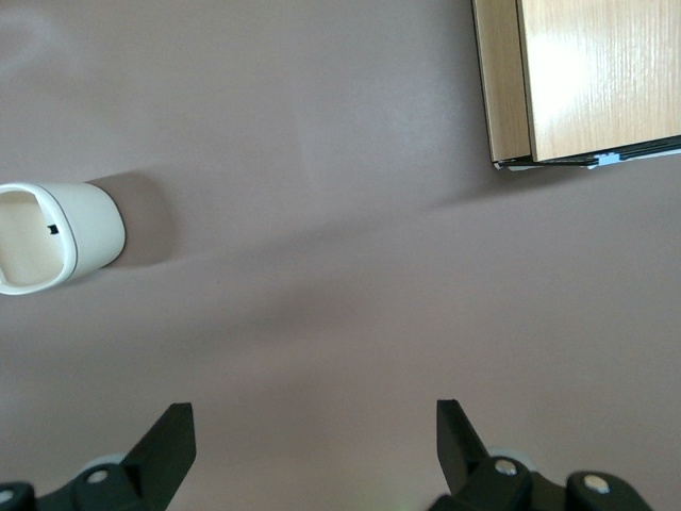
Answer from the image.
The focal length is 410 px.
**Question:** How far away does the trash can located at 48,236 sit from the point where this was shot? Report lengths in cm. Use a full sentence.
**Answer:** The depth of the trash can located at 48,236 is 51.8 cm.

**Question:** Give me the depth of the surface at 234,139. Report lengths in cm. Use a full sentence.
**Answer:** The scene depth at the surface at 234,139 is 57.1 cm.

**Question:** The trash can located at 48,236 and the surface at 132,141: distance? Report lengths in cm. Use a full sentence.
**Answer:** The trash can located at 48,236 and the surface at 132,141 sit about 17.0 cm from each other.

